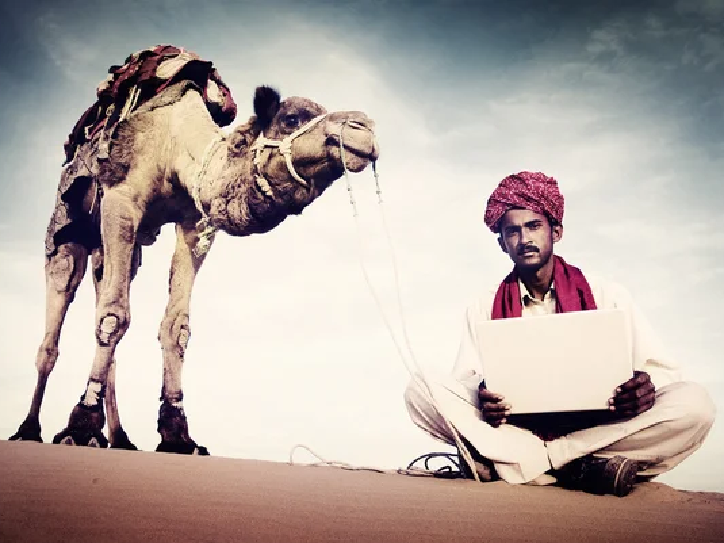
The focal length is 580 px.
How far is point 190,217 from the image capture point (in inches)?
220

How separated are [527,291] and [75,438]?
3448 millimetres

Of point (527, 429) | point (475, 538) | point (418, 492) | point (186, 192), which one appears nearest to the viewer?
point (475, 538)

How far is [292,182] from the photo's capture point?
4.22 m

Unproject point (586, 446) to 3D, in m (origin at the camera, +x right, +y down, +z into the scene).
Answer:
(1.07, 0.83, 2.76)

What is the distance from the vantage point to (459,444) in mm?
2953

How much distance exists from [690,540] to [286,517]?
1229 mm

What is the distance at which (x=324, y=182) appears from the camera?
421 cm

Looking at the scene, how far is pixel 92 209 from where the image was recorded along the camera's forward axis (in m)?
5.92

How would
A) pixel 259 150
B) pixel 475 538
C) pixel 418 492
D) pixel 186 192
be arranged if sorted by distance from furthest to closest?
pixel 186 192 > pixel 259 150 > pixel 418 492 > pixel 475 538

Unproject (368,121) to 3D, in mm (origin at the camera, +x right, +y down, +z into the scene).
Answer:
(47, -1049, 4054)

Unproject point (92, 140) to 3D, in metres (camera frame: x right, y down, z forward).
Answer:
(-2.66, -1.30, 5.75)

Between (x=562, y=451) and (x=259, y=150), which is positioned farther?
(x=259, y=150)

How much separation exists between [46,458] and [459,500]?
207 cm

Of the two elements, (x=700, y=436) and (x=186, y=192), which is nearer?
(x=700, y=436)

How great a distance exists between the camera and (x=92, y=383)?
4.62 metres

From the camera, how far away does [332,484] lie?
2.65 metres

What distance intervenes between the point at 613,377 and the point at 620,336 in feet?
0.63

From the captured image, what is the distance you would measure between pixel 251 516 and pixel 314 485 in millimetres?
808

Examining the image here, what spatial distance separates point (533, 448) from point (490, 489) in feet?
1.28

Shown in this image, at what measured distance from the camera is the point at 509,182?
362cm

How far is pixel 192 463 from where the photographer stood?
10.4 feet

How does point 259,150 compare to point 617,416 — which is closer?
point 617,416
